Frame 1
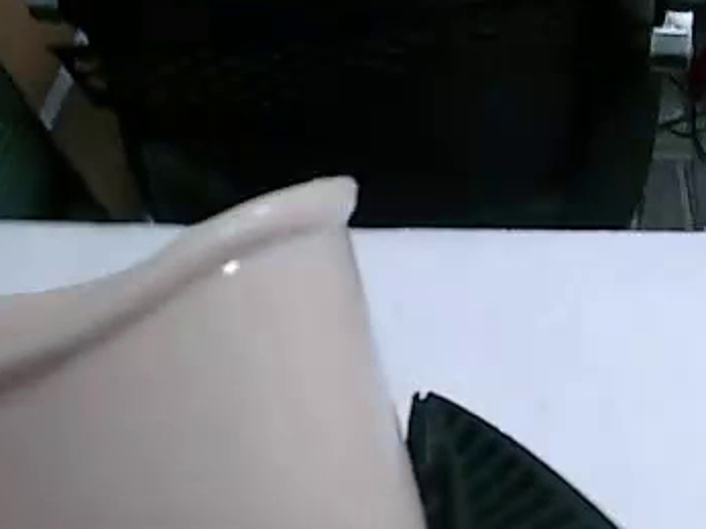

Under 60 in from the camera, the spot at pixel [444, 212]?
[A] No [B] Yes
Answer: B
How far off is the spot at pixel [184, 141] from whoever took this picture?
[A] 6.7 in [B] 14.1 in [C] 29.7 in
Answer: C
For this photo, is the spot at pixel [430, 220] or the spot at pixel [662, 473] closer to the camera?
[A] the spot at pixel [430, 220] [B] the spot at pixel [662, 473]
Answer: B
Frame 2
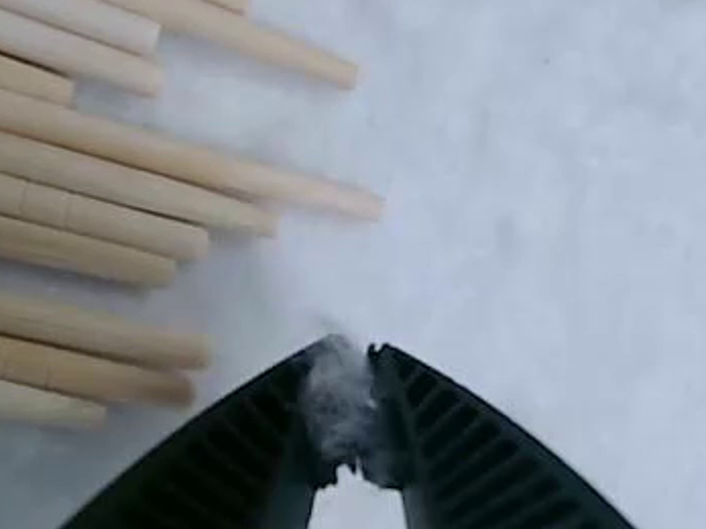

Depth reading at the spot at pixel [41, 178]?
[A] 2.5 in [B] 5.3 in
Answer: B
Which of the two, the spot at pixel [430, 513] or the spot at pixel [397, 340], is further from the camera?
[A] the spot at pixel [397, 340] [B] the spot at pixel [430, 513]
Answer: A
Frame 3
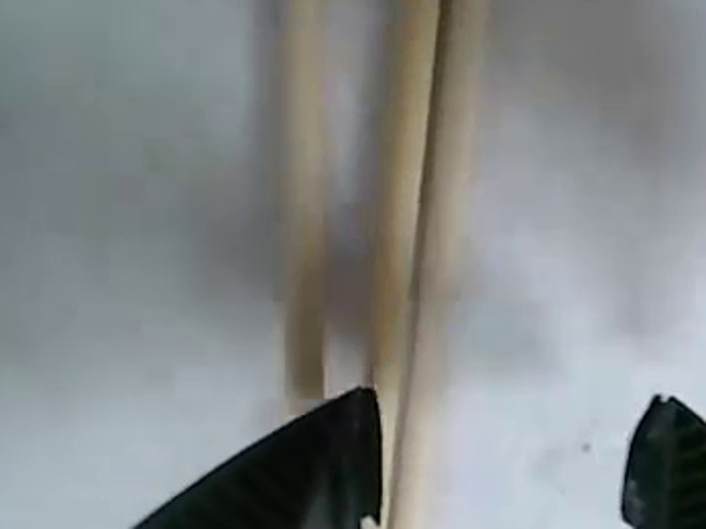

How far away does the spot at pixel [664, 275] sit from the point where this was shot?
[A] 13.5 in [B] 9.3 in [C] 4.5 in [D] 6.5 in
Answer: D
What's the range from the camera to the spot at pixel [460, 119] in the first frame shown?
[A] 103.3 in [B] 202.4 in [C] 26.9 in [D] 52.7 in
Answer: C
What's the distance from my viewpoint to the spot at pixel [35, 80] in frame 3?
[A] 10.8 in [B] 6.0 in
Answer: B
